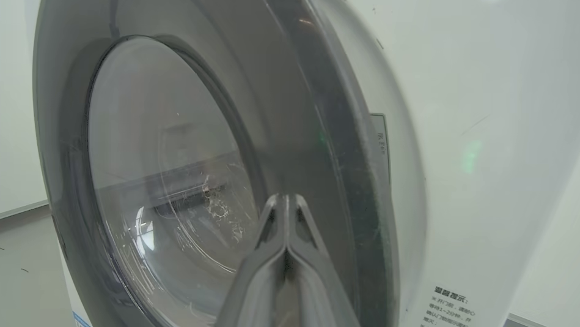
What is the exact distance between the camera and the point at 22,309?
2.058 ft

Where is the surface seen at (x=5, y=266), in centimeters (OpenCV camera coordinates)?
(-77.0, 27.7, 73.8)

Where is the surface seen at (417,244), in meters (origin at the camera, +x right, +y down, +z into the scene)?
(0.087, 0.056, 0.209)

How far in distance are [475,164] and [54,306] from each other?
34.64 inches

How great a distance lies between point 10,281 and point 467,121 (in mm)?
1015

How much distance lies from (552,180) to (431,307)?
0.106 m

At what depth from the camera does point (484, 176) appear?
17.3 centimetres

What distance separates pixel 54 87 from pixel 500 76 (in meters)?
0.388

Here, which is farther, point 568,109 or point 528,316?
point 528,316

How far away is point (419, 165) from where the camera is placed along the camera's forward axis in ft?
0.650

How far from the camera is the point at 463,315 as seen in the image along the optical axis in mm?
193

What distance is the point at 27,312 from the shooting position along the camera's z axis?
62.1cm

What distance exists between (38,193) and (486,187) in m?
1.180

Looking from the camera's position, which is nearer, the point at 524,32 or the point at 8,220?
the point at 524,32

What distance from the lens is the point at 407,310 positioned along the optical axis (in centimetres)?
21.2

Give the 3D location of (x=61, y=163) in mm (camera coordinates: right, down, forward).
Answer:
(-276, -1, 344)

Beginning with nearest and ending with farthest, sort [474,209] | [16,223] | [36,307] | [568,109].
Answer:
[568,109] → [474,209] → [36,307] → [16,223]

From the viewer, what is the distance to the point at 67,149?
0.337 meters

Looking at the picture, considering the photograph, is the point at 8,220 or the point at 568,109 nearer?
the point at 568,109

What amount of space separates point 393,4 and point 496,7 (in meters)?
0.051

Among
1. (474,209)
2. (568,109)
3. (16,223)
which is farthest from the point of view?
(16,223)

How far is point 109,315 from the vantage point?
0.339 meters

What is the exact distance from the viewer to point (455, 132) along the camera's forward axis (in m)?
0.175
